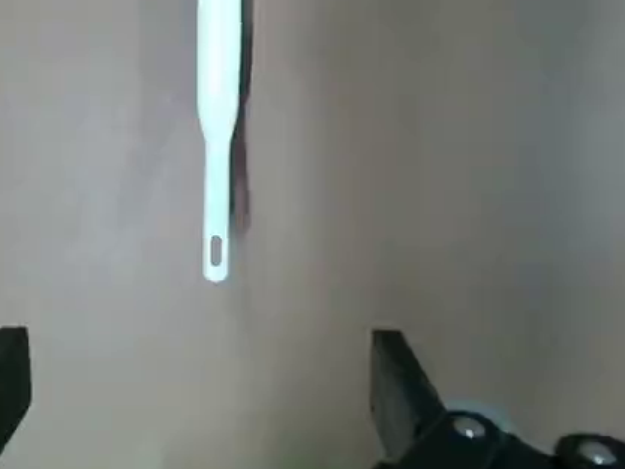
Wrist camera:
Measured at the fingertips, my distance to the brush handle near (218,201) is 0.386 m.
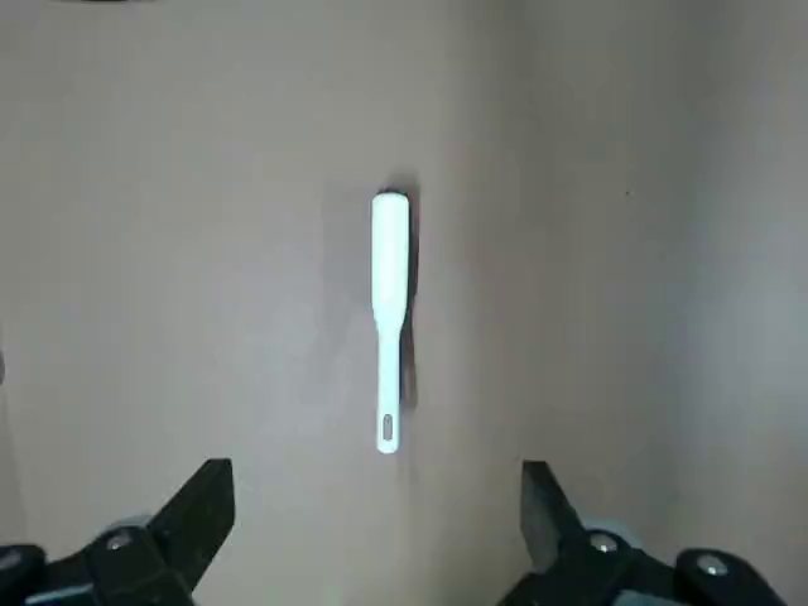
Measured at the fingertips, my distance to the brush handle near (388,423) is 0.380 m.
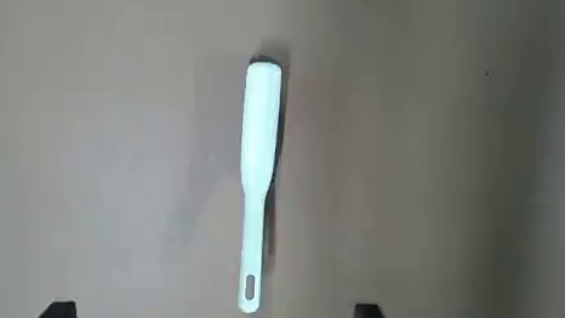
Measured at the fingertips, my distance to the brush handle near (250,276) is 0.385 m.
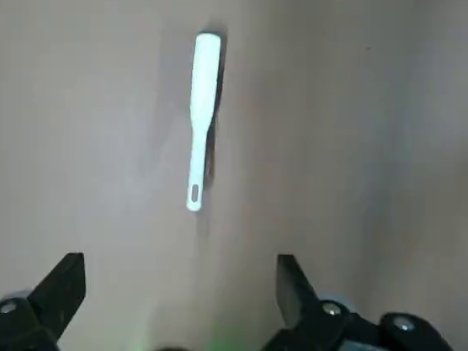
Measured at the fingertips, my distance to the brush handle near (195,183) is 0.370 m.
